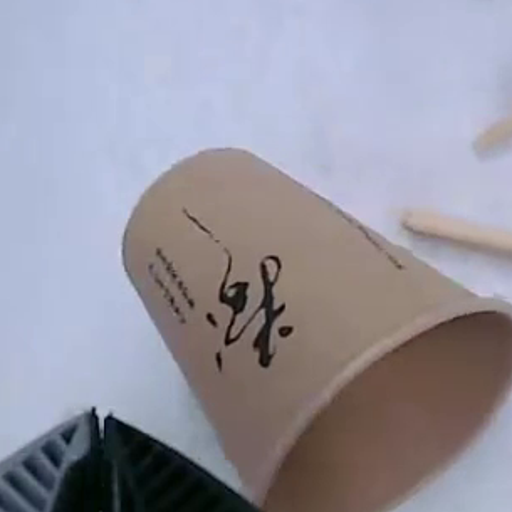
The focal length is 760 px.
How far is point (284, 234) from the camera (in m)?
0.158
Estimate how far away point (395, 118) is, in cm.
21.1
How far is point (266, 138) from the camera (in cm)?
24.2
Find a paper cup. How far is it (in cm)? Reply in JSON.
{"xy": [343, 366], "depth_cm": 13.0}
